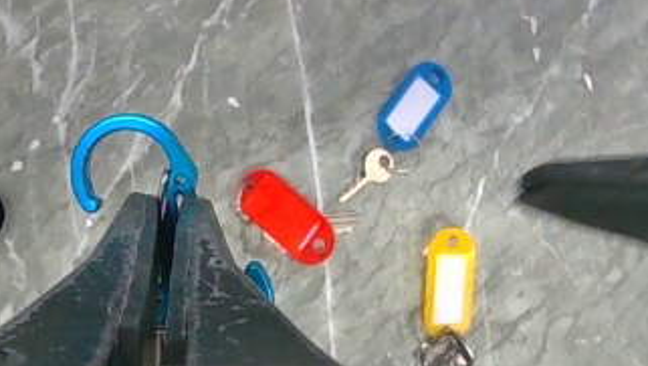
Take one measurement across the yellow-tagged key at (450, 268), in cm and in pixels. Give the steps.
True size: about 4.3 cm
Opposite edges: (447, 329), (453, 228)
Size in pixels = sqrt((453 - 447)^2 + (329 - 228)^2) = 101 px
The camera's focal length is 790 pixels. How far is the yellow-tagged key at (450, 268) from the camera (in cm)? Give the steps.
Distance from the camera = focal length * true size / size in pixels = 790 * 4.3 / 101 = 33.6 cm
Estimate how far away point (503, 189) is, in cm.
36.6
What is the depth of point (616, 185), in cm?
13.5
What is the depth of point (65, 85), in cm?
31.8
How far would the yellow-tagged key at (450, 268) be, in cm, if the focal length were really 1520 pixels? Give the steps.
Distance from the camera = focal length * true size / size in pixels = 1520 * 4.3 / 101 = 64.7 cm
